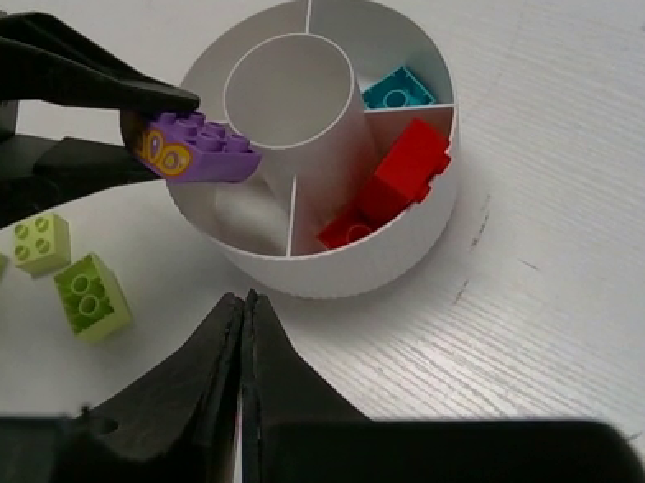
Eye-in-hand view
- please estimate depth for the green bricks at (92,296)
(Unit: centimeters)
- 39 cm
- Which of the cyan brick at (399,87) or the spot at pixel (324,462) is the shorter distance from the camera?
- the spot at pixel (324,462)
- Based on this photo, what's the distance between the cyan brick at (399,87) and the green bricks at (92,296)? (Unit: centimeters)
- 22 cm
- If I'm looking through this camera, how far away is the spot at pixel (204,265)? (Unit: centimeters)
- 40 cm
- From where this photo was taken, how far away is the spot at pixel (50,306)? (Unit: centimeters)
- 42 cm
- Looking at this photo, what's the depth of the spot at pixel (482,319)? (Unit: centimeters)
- 36 cm
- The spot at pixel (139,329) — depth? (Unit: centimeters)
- 40 cm
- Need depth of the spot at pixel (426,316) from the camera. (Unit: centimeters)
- 36 cm
